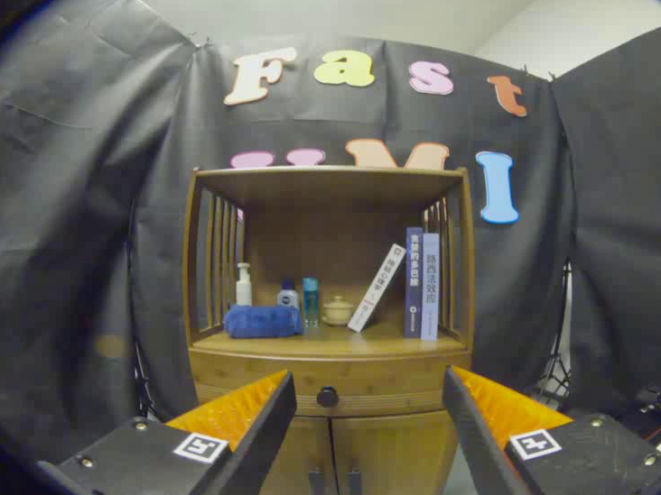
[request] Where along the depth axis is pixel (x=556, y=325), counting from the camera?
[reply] Roughly 93.9 centimeters.
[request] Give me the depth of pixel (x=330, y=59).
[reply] Roughly 99.4 centimeters.
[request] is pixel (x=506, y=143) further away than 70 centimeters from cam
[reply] Yes.
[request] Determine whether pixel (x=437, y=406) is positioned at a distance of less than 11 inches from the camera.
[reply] No.
